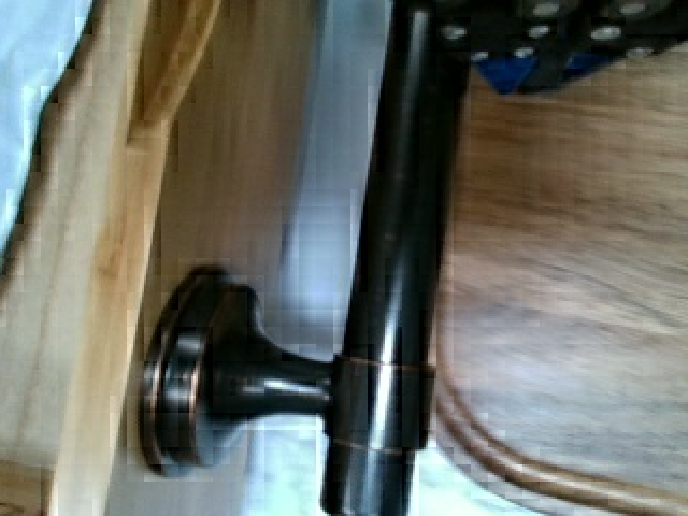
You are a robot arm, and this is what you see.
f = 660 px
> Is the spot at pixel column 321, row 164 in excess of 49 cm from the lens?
Nope
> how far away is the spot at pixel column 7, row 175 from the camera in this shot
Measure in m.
About 0.222 m
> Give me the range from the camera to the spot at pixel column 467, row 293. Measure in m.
About 0.224 m
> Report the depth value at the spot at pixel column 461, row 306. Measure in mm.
About 224 mm
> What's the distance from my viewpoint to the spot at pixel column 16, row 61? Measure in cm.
About 22.0 cm
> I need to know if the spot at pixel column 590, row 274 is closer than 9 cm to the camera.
Nope
